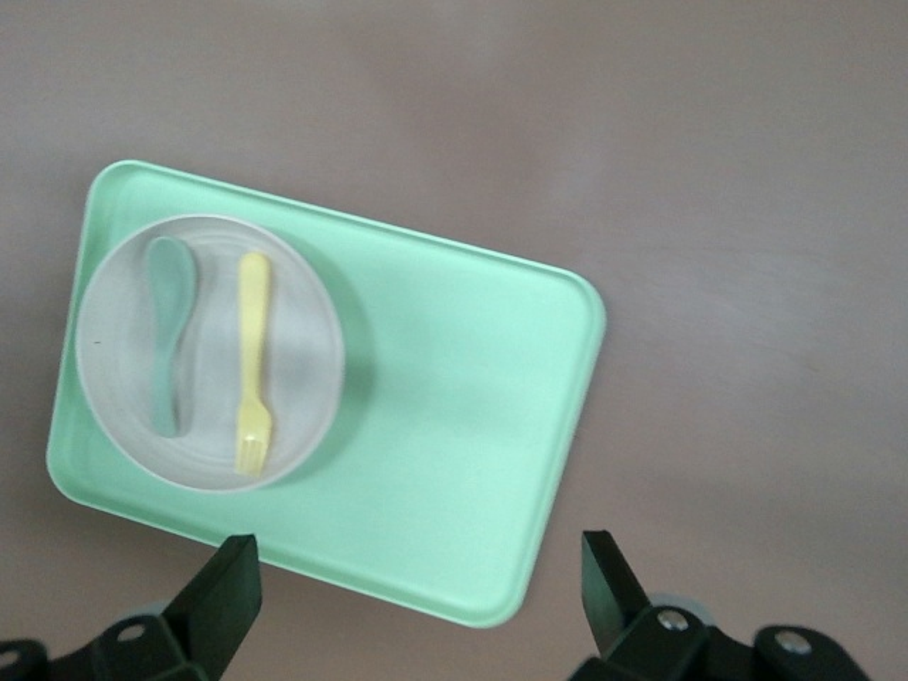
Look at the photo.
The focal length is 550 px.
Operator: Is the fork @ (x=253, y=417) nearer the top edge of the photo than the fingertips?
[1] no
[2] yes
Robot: 2
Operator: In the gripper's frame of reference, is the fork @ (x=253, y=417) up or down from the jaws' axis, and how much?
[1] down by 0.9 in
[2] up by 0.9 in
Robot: 1
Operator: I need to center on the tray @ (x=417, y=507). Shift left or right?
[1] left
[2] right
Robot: 1
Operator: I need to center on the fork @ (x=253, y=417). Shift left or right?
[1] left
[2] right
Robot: 1
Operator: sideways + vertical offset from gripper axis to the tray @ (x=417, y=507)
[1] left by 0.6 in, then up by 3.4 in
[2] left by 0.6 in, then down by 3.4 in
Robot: 2
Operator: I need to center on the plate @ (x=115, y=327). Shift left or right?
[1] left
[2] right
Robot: 1
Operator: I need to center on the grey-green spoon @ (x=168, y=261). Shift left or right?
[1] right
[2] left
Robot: 2
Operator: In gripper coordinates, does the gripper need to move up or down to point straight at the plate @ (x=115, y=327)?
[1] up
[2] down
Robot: 1
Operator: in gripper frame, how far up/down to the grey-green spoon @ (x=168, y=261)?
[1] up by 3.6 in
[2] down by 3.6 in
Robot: 1
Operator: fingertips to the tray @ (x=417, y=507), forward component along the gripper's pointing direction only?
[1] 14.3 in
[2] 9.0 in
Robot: 2
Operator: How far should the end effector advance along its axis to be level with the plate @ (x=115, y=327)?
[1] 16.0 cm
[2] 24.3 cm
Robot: 2
